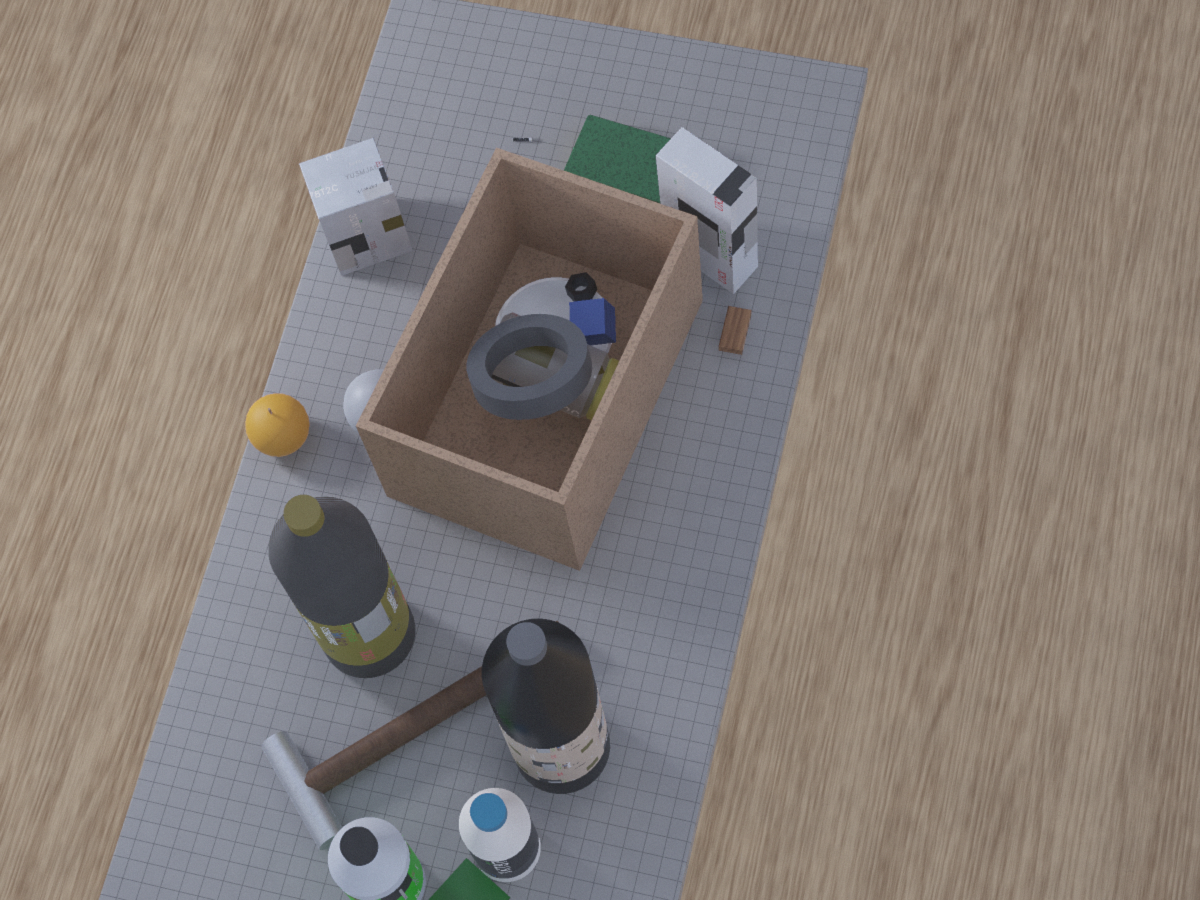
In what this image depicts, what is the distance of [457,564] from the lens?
2052 mm

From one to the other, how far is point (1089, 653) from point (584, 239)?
108.4cm

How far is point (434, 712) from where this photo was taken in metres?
1.97

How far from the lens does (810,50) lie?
3.22m

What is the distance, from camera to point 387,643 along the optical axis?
1.96m

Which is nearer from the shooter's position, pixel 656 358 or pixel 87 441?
pixel 656 358

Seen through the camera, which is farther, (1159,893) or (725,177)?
(1159,893)

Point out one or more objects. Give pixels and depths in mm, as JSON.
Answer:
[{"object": "box", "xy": [713, 205], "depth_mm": 2001}, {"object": "bottle", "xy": [375, 862], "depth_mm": 1813}]

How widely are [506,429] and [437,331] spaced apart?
13.2 centimetres

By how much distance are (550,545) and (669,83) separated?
1.728 feet

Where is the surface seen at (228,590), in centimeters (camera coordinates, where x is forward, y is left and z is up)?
(205.8, 34.8, -13.2)

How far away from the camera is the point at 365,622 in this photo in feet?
6.19

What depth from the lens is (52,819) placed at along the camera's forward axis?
285.4 centimetres

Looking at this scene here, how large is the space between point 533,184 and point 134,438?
1.19 metres

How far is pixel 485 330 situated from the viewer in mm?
2140

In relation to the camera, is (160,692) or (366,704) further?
(160,692)

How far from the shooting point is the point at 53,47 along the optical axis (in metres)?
3.32

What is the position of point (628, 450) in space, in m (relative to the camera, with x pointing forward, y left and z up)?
(2.057, -0.027, 0.000)
